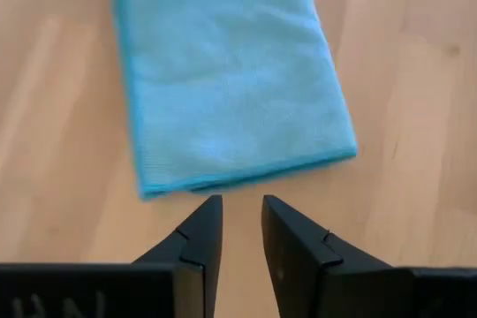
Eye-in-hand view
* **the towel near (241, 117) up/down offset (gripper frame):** 0.016 metres up
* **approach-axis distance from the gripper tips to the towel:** 0.100 metres
